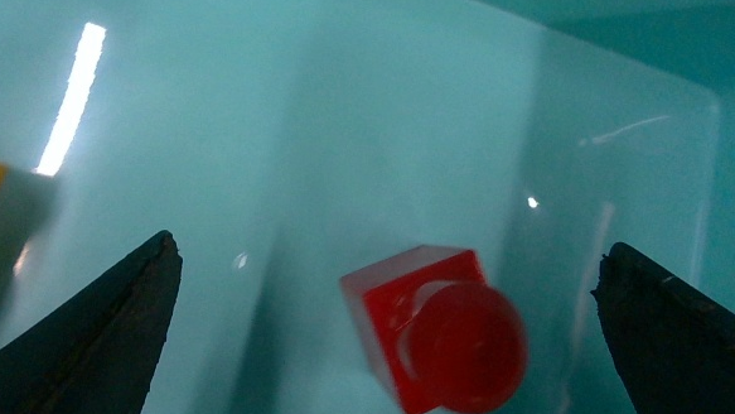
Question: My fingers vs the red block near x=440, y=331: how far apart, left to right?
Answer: Right 10 millimetres.

